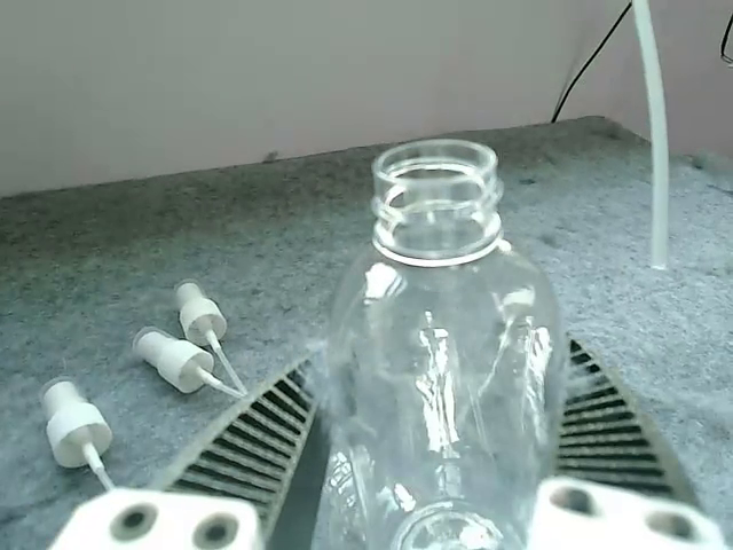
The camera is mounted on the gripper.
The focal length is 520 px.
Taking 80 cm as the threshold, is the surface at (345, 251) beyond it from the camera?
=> no
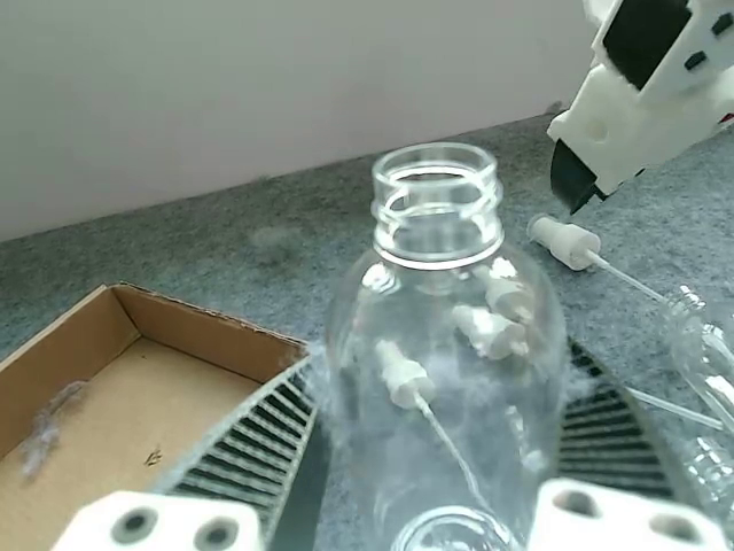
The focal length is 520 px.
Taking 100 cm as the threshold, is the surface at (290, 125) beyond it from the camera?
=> no
